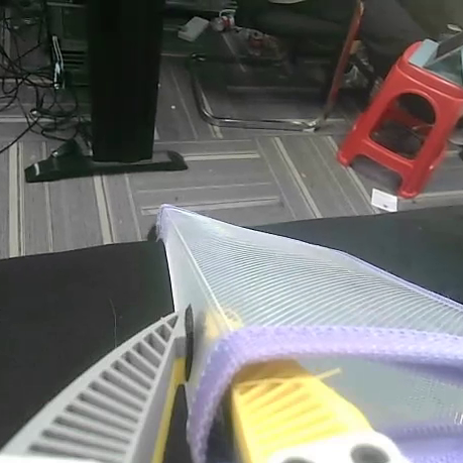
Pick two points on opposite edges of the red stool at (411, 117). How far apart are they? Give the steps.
True size ≈ 26.3 cm
Opposite edges: (375, 98), (448, 137)
Apparent size = √((448 − 375)² + (137 − 98)²) = 83 px
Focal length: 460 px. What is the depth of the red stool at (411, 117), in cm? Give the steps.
Depth = focal length × true size / apparent size = 460 × 26.3 / 83 = 145.8 cm
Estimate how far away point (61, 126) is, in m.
1.380
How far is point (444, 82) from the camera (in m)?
1.363
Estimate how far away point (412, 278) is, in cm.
44.9
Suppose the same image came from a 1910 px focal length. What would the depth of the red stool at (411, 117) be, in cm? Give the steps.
Depth = focal length × true size / apparent size = 1910 × 26.3 / 83 = 605.2 cm
